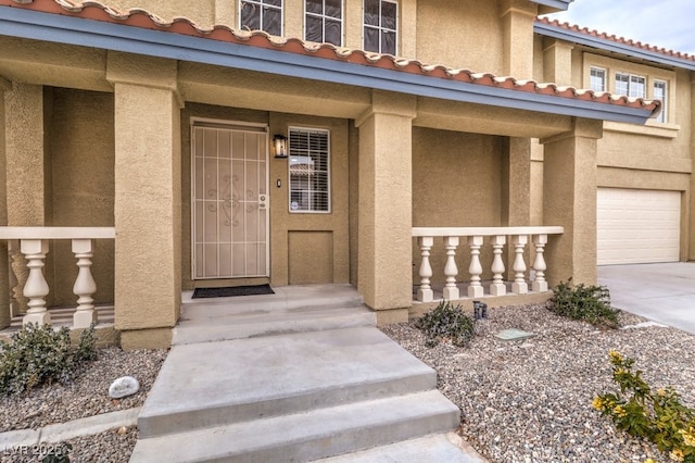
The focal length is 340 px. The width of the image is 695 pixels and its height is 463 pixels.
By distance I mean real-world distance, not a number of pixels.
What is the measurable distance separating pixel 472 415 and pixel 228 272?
4.31 metres

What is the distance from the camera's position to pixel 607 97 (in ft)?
17.0

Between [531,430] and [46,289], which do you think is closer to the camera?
[531,430]

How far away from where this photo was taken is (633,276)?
330 inches

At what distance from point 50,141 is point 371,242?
4603 millimetres

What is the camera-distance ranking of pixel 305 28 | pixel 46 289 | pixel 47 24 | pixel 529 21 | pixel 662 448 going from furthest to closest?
1. pixel 529 21
2. pixel 305 28
3. pixel 46 289
4. pixel 47 24
5. pixel 662 448

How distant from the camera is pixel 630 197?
1035 cm

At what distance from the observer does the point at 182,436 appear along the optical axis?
2533 millimetres

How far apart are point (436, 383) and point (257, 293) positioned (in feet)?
9.69

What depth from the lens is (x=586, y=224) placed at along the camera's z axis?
227 inches

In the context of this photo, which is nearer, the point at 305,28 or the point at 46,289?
the point at 46,289

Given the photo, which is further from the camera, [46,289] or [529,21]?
[529,21]

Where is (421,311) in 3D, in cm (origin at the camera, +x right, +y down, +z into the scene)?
(109, 117, 504)

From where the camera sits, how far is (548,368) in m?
3.62

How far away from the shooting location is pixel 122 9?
4984mm

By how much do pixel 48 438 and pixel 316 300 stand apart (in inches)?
118

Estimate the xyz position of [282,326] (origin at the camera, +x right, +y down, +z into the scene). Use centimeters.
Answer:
(-81, 119, 429)

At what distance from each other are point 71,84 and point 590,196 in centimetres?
759

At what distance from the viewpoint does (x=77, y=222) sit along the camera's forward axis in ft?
15.9

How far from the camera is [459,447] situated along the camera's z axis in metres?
2.61

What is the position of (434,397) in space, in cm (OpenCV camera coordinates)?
(78, 148, 306)

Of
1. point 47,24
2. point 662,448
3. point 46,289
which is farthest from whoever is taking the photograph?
point 46,289

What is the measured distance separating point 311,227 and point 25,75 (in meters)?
4.03
